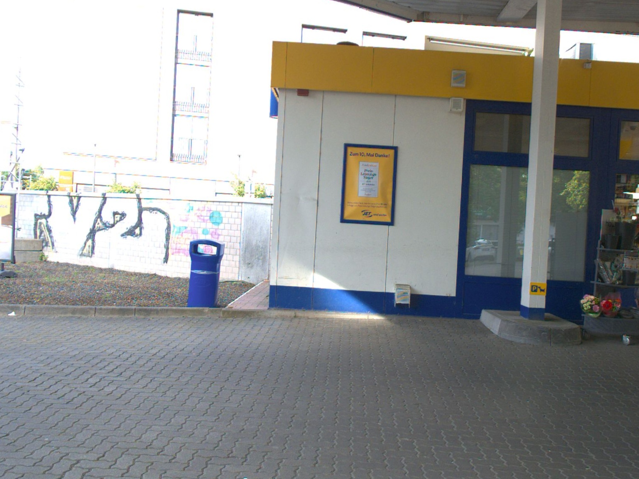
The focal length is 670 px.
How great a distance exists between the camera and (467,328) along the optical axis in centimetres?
854

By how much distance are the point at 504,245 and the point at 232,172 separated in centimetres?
3174

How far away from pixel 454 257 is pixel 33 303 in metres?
6.05

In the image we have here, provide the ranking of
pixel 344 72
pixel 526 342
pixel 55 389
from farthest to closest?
1. pixel 344 72
2. pixel 526 342
3. pixel 55 389

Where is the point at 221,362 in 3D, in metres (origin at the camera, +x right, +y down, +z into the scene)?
(-0.98, 1.17, 6.74)

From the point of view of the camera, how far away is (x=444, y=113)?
30.2 ft

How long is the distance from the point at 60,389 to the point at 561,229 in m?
6.67

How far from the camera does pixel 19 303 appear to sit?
9824 mm

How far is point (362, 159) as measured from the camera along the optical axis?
923 cm

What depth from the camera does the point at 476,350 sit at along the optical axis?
7.39 meters

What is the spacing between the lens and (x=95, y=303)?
9.85m

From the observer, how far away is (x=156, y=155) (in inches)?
1543

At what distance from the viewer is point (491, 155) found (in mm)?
9157

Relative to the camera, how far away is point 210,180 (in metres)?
39.8

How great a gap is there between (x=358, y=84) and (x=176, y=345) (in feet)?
13.5

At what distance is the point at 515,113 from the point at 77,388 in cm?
650

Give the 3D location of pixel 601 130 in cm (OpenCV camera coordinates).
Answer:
(390, -144, 914)

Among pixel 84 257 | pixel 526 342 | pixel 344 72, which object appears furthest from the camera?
pixel 84 257

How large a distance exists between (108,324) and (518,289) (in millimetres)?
5517

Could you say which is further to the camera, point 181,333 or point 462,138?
point 462,138

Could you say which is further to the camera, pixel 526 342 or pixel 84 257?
pixel 84 257

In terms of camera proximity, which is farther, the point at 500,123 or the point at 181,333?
the point at 500,123

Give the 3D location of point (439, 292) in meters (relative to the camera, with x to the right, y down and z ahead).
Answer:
(1.67, 0.71, 9.24)
